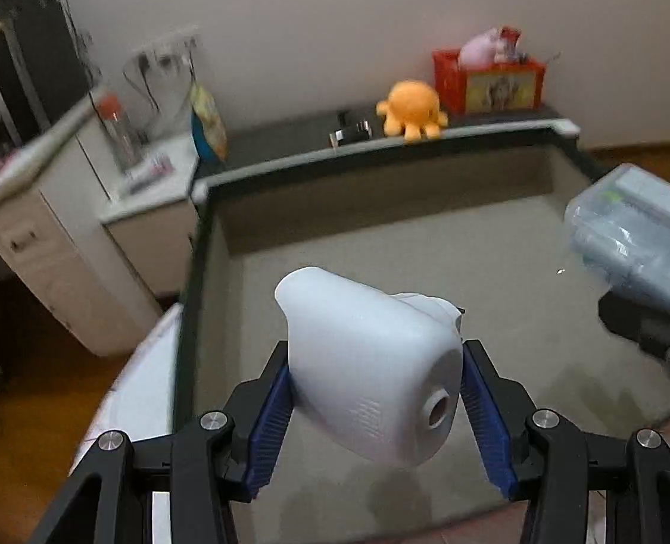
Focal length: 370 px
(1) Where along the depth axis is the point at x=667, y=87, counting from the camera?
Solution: Around 1107 mm.
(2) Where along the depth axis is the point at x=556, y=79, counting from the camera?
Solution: Around 1113 mm.
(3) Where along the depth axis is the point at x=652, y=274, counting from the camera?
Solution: Around 90 mm.
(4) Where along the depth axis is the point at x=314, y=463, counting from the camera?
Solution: Around 166 mm.
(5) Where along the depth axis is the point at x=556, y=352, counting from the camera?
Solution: Around 176 mm.
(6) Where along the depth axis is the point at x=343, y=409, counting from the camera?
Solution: Around 91 mm.
